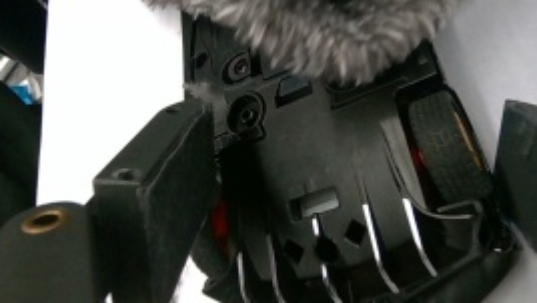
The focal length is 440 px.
the small wheel at (x=461, y=179) max extent: 0.021 m
depth of the small wheel at (x=461, y=179): 0.083 m
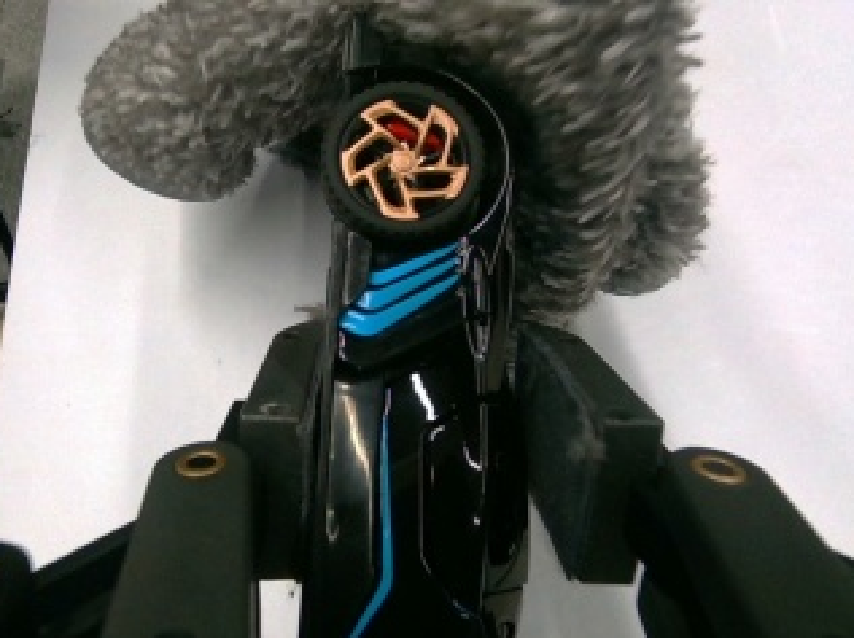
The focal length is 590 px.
depth of the fuzzy cloth: 0.124 m
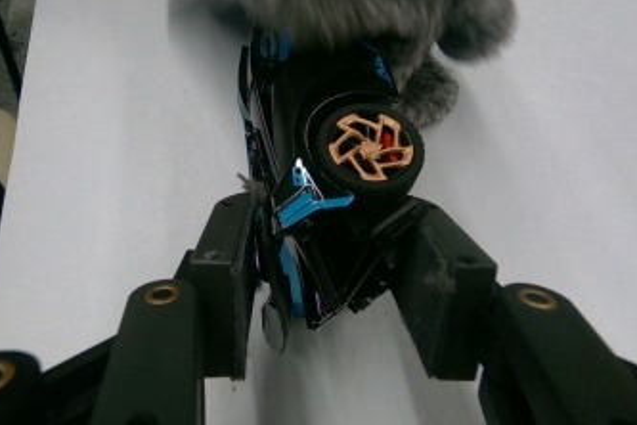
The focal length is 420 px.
depth of the toy car: 0.080 m
